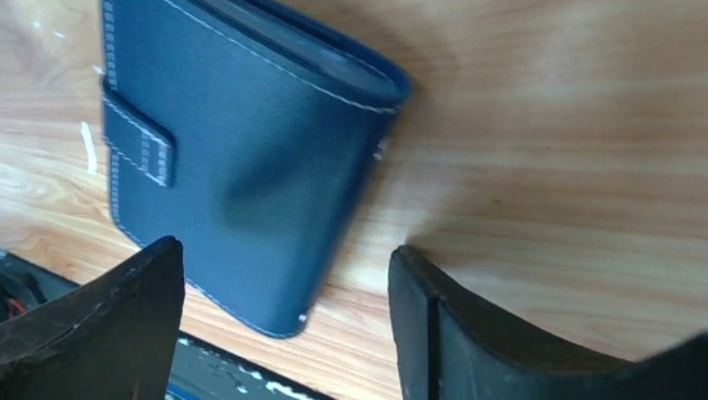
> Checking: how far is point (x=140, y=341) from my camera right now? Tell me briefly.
105 mm, roughly.
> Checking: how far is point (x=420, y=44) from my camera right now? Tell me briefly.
112 mm, roughly.
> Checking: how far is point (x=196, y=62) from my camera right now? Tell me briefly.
120 mm, roughly.
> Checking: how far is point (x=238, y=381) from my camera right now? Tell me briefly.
284 mm, roughly.
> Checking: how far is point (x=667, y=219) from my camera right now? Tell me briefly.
105 mm, roughly.
